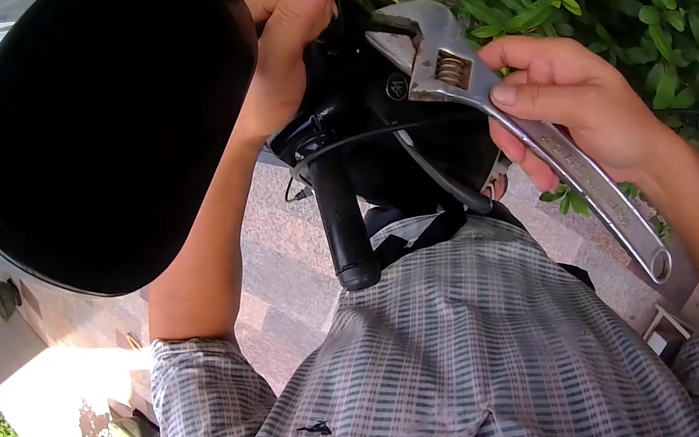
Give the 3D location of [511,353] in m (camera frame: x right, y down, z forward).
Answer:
(0.118, 0.096, 0.211)

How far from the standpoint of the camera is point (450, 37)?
193mm

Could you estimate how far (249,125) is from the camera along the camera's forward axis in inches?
7.55

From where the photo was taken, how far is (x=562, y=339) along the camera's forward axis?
0.211m

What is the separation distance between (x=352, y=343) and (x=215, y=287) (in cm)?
12.6

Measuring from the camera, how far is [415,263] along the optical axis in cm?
34.8

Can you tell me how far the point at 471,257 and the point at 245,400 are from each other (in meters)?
0.259

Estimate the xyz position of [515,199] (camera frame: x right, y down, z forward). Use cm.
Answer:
(68.3, -9.3, 128.2)

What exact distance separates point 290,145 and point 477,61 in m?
0.176

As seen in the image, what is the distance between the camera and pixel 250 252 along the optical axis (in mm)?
1648

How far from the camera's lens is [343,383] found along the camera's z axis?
0.228 metres

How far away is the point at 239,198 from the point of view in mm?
253

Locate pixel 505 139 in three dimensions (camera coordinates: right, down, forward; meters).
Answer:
(0.101, -0.054, 0.201)

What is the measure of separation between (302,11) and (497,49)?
5.08 inches

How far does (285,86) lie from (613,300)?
1.858 metres

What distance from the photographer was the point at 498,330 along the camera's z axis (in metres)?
0.243

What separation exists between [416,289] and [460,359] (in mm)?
104

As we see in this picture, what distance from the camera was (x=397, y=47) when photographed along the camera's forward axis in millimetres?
200
